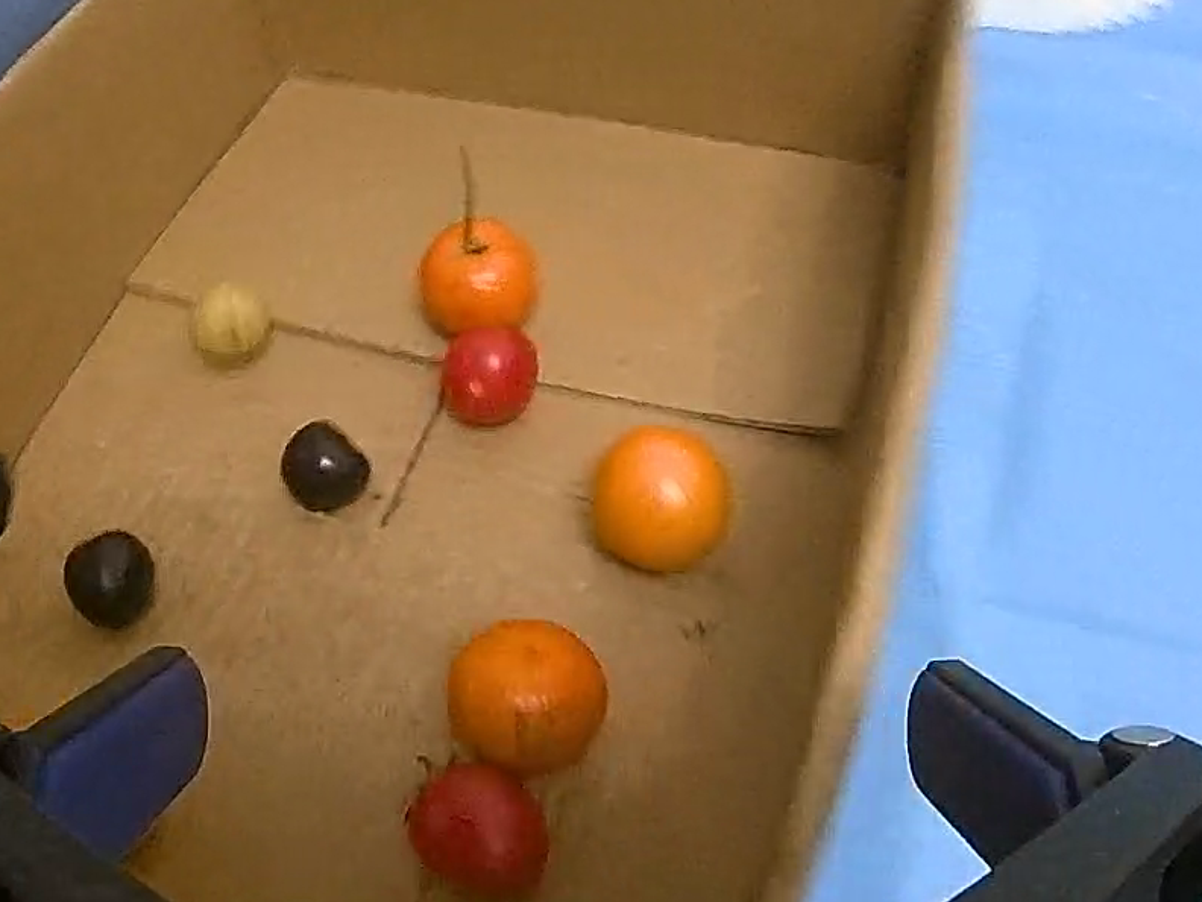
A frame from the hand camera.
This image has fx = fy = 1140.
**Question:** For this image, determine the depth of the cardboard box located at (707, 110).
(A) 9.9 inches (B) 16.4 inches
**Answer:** (B)

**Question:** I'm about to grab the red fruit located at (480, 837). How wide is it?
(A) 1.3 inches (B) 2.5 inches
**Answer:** (A)

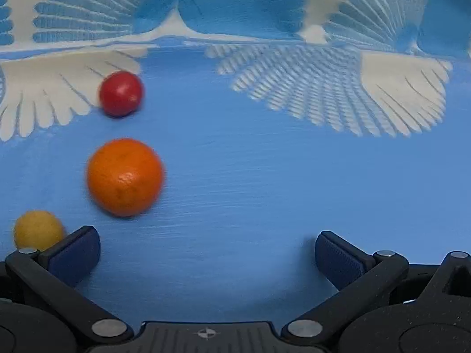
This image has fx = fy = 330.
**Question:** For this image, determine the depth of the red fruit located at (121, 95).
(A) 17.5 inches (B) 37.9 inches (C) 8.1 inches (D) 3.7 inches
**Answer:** (C)

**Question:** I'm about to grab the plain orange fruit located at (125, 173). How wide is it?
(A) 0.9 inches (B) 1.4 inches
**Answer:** (B)

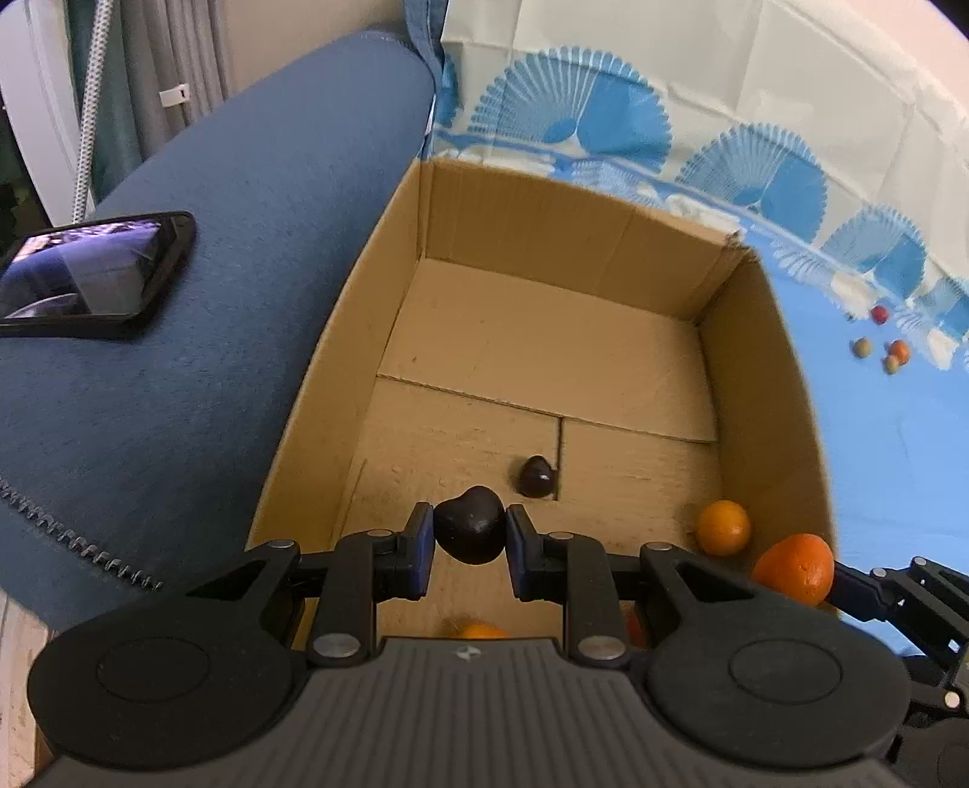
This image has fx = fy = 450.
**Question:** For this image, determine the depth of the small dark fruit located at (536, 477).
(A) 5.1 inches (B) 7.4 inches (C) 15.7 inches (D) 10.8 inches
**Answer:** (D)

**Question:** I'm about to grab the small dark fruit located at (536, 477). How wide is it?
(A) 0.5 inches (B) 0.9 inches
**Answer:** (B)

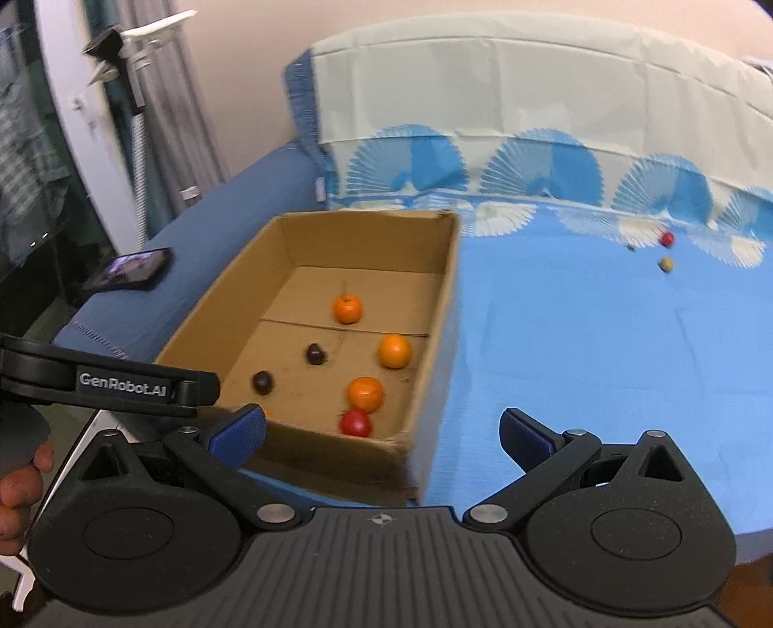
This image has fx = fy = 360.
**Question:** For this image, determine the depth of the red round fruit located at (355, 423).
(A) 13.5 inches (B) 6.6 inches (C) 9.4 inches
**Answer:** (A)

